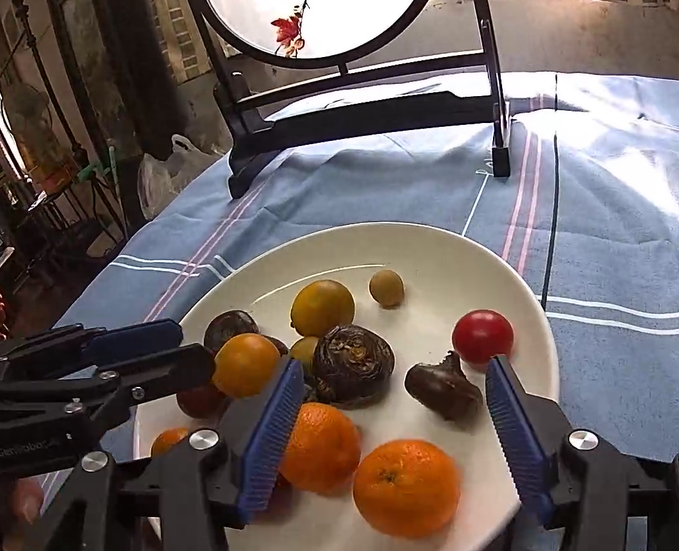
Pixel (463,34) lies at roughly 0.908 metres from the camera.
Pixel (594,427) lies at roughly 0.158 metres from the camera.
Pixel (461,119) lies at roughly 0.400 metres from the camera.
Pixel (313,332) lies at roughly 0.242 metres from the camera.
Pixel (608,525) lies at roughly 0.046 metres from the camera.
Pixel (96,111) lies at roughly 1.495 metres from the camera.
